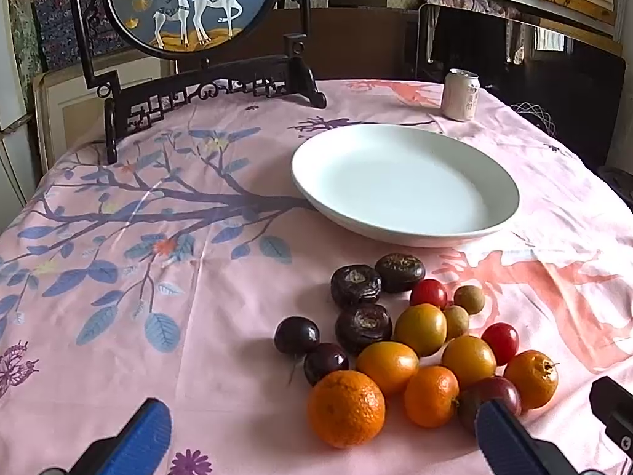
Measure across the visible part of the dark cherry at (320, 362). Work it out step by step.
Physical size ≈ 2.9 cm
Opposite edges: (304, 370), (344, 351)
Apparent size = √((344 − 304)² + (370 − 351)²) = 44 px
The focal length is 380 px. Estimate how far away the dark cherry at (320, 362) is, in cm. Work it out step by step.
Distance = focal length × physical size / apparent size = 380 × 2.9 / 44 = 25.0 cm
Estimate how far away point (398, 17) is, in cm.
105.3
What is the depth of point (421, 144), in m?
0.475
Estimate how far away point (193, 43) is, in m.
0.505
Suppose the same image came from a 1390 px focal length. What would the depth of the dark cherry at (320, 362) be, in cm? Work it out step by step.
Distance = focal length × physical size / apparent size = 1390 × 2.9 / 44 = 91.6 cm
